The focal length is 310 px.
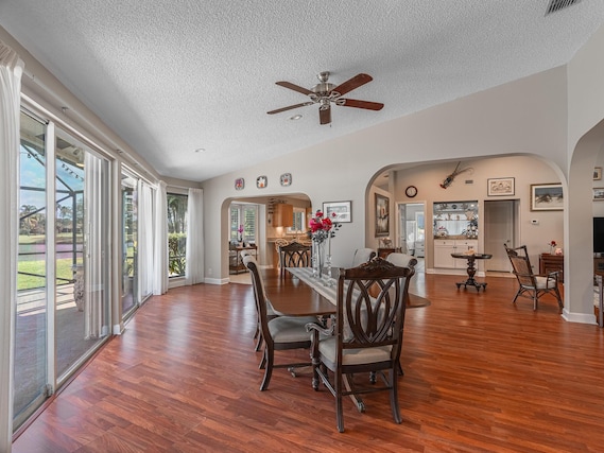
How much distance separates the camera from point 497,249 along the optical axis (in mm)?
8288

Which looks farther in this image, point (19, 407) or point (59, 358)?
point (59, 358)

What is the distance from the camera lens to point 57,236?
273cm

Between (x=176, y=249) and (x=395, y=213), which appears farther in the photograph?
(x=395, y=213)

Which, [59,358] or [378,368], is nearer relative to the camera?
[378,368]

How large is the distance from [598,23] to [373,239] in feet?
12.6

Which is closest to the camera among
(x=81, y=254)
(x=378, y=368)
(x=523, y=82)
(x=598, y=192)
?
(x=378, y=368)

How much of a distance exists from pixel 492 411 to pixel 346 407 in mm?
993

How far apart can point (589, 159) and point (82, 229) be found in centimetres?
595

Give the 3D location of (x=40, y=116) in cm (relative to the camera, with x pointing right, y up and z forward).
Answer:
(-193, 82, 243)

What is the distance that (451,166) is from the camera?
8.17 m

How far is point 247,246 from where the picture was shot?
926cm

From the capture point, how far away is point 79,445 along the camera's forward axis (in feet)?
6.30

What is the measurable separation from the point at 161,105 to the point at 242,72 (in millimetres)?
1021

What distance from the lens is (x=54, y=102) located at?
244 cm

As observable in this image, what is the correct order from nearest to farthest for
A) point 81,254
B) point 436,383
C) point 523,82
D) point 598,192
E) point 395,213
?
point 436,383 < point 81,254 < point 523,82 < point 598,192 < point 395,213

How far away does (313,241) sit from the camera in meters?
3.50

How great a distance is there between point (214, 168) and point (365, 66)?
4061mm

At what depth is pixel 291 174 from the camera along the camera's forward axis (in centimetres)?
614

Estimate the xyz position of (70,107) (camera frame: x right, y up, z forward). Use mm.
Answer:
(-1826, 942, 2580)

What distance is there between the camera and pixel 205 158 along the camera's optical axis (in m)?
5.66

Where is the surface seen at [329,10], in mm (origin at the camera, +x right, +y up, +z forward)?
(207, 1587, 2295)

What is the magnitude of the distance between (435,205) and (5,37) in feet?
27.7
